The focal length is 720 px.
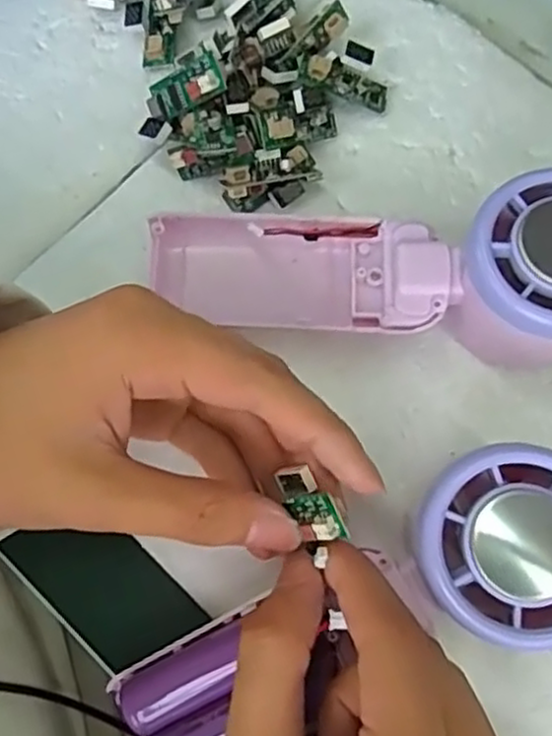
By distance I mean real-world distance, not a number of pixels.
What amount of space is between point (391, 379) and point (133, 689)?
0.458ft

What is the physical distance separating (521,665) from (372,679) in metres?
0.084

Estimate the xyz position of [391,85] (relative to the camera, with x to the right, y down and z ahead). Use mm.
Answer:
(49, -122, 304)

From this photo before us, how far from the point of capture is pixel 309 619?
209mm

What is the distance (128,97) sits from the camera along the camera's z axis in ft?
0.972

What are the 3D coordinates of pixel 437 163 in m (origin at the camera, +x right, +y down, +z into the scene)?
(0.066, -0.085, 0.295)

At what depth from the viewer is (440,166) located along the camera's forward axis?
11.63 inches

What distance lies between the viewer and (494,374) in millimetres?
273

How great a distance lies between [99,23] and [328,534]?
238 mm

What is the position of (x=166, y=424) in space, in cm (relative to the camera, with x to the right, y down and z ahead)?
(-3.8, 1.9, 24.5)

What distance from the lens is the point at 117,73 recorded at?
0.301m

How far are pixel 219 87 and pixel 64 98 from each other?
0.278 feet

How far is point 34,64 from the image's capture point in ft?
0.995

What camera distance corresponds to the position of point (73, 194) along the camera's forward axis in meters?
0.290

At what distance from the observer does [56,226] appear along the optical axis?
0.288m

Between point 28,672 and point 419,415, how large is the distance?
0.228 metres

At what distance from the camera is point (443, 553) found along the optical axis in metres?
0.209
